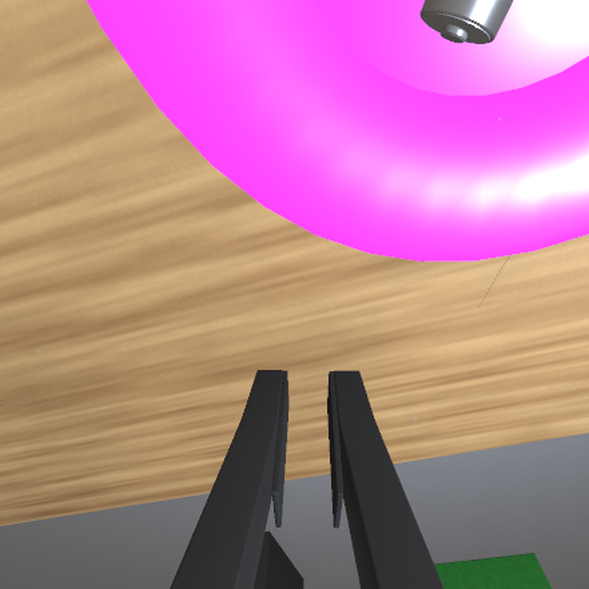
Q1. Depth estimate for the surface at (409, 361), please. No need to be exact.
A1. 119 mm

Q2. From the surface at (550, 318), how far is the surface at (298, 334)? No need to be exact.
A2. 84 mm

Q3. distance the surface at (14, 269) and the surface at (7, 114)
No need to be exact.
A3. 43 mm

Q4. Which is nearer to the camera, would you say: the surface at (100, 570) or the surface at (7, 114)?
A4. the surface at (7, 114)

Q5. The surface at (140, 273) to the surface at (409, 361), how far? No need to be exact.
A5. 95 mm

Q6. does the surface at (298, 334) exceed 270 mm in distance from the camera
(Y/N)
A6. N

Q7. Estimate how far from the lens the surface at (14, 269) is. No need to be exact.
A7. 103 mm

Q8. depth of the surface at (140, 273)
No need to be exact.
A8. 103 mm

